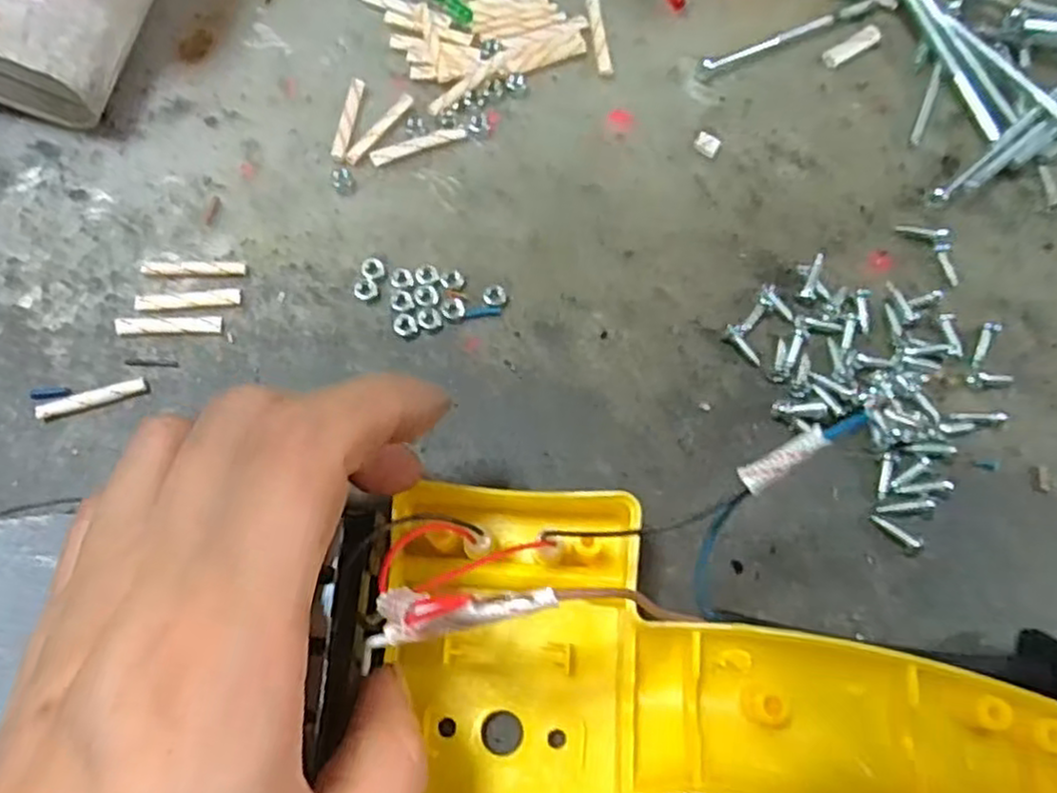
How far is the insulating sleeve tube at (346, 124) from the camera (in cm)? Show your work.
Edges: (360, 79), (337, 160)
Real size: about 2.7 cm
Apparent size = sqrt((360 - 337)^2 + (160 - 79)^2) = 84 px
Focal length: about 740 px
Distance from the camera = focal length * real size / apparent size = 740 * 2.7 / 84 = 23.8 cm
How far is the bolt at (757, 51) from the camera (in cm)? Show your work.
Edges: (696, 72), (835, 18)
Real size: about 5.1 cm
Apparent size = sqrt((835 - 696)^2 + (72 - 18)^2) = 149 px
Distance from the camera = focal length * real size / apparent size = 740 * 5.1 / 149 = 25.3 cm
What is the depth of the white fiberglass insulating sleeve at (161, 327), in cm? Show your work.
Edges: (114, 327), (223, 325)
Real size: about 3.2 cm
Apparent size = sqrt((223 - 114)^2 + (327 - 325)^2) = 109 px
Distance from the camera = focal length * real size / apparent size = 740 * 3.2 / 109 = 21.7 cm
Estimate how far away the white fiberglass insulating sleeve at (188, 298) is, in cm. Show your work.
Edges: (133, 305), (242, 297)
Real size: about 3.2 cm
Apparent size = sqrt((242 - 133)^2 + (305 - 297)^2) = 109 px
Distance from the camera = focal length * real size / apparent size = 740 * 3.2 / 109 = 21.7 cm
